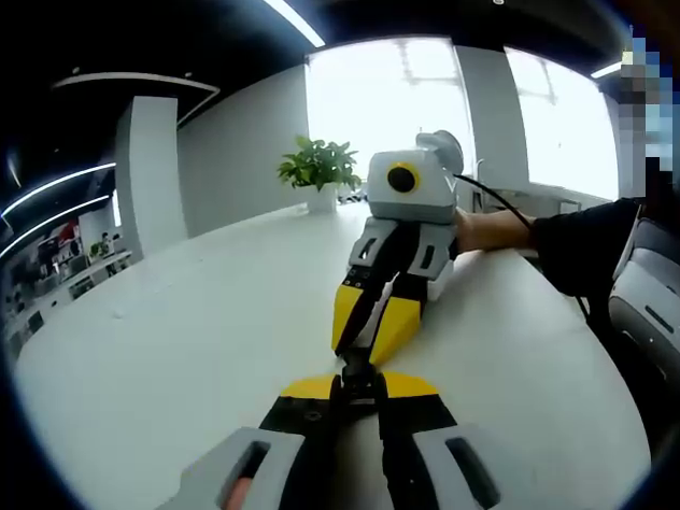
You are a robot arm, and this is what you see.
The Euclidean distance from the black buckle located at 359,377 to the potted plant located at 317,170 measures 0.91 m.
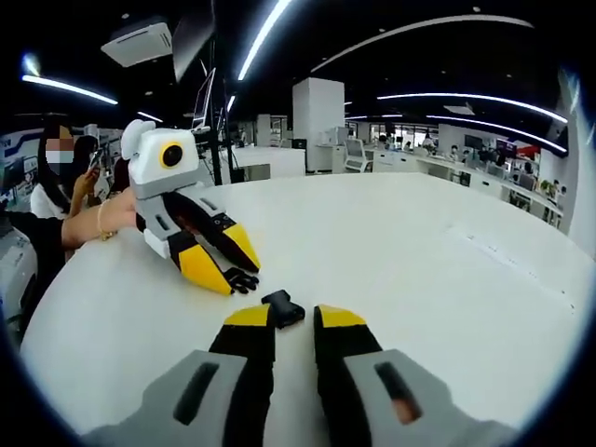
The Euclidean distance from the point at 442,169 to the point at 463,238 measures 2.77 m.
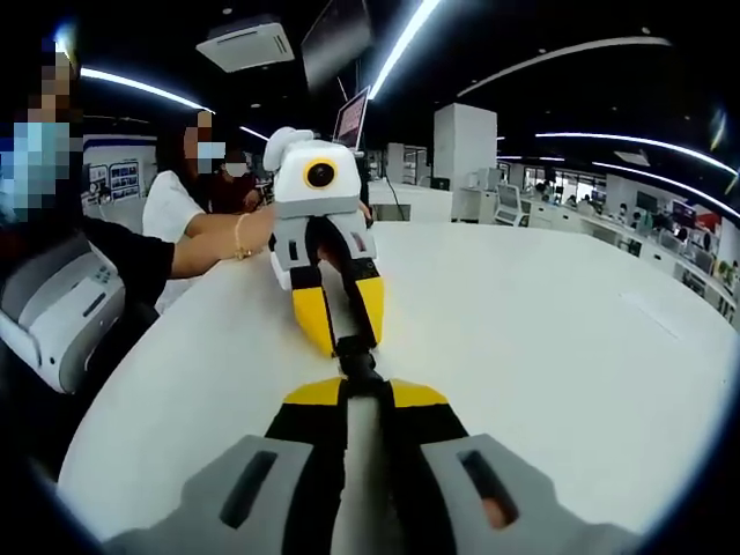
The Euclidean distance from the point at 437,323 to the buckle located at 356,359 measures 0.08 m.
